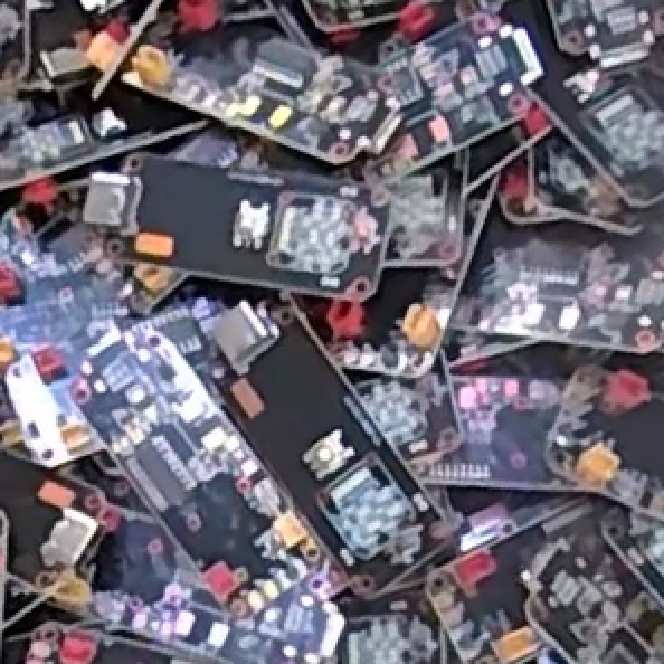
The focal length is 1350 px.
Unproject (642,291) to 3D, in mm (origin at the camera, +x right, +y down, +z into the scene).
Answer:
(50, -6, 218)

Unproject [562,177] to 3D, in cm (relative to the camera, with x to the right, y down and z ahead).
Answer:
(3.8, -2.5, 22.6)

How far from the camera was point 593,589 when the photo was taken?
0.211m

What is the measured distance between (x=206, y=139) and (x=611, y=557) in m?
0.098

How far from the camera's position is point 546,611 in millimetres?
206

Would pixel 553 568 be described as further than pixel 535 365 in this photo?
No

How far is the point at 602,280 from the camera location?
222 mm

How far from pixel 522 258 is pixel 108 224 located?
0.070 metres

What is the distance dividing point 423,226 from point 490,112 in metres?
0.021

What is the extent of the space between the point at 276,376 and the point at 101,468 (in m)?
0.035

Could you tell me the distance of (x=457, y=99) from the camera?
224mm

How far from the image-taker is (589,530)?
21.5 centimetres

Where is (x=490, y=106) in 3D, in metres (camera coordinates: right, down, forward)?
(0.026, -0.036, 0.223)

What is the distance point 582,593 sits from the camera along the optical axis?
0.210 m

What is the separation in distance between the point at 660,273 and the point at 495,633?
0.064 m

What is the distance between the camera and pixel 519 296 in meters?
0.225

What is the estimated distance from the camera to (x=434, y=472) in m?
0.221

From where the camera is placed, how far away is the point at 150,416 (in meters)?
0.221
